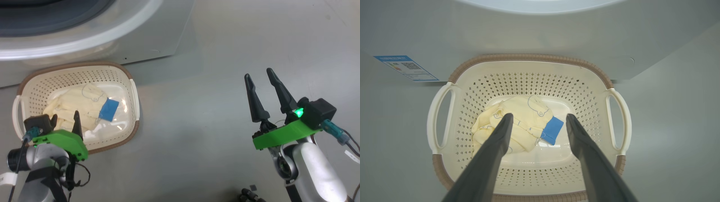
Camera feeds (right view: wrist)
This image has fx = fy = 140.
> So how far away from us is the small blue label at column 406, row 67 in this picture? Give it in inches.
Somewhere near 11 inches.
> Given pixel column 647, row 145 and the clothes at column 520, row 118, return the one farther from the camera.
Looks like pixel column 647, row 145.
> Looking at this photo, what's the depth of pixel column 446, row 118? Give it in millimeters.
237 millimeters.
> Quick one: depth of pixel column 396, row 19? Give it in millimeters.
Around 164 millimeters.
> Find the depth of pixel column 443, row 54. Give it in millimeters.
Depth: 241 millimeters.
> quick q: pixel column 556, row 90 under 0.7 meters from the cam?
yes
